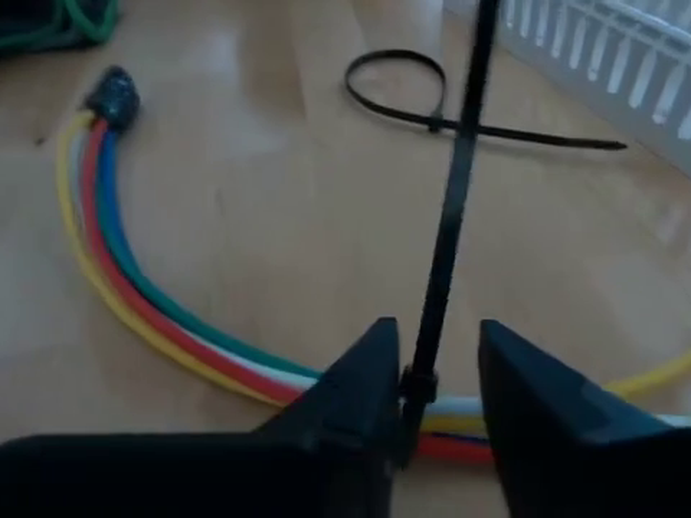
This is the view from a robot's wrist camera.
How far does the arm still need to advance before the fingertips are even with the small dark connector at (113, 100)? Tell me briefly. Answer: Something like 149 mm.
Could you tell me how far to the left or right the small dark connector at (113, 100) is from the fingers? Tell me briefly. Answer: Looks like 148 mm to the left.
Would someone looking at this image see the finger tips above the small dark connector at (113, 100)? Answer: No.
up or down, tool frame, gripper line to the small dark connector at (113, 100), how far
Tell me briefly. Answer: Roughly 49 mm up.
